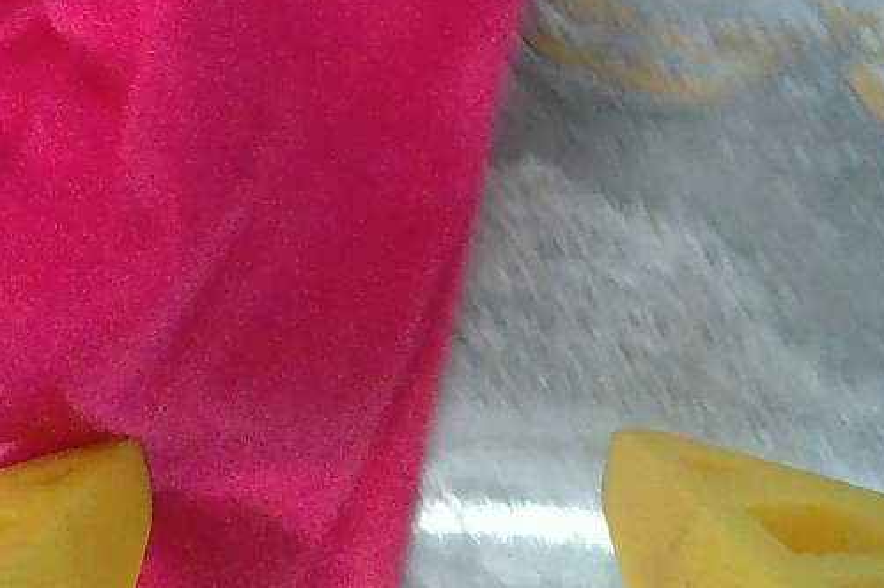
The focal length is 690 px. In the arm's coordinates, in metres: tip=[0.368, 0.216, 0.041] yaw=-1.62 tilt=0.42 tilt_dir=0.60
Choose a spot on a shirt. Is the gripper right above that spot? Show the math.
Shirt: pixel (155, 135)
Where the gripper would land: (404, 416)
Gap right in the picture: about -0.029 m
Gap up in the picture: about 0.046 m
Picture right, in the arm's axes = (cos(yaw), sin(yaw)) = (cos(-1.62), sin(-1.62)) = (-0.049, -0.999)
Picture up, in the arm's axes = (-sin(yaw), cos(yaw)) = (0.999, -0.049)
Move = gap right * picture right + gap up * picture up = -0.029 * (-0.049, -0.999) + 0.046 * (0.999, -0.049) = (0.047, 0.027) m
New position = tip + move = (0.368, 0.216) + (0.047, 0.027) = (0.415, 0.243) m
Length of the move = sqrt(0.047^2 + 0.027^2) = 0.054 m
Lined up (within 0.02 m)? 0.054 >= 0.02, so no
